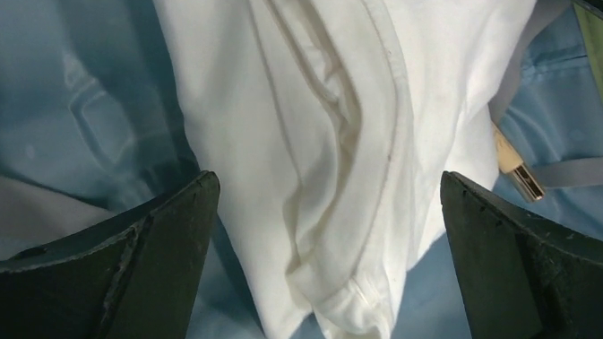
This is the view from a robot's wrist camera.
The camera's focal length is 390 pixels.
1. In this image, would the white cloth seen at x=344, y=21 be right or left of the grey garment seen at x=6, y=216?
right
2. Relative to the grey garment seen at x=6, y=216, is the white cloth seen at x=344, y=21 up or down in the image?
up
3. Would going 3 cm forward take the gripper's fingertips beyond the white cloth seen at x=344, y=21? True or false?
false
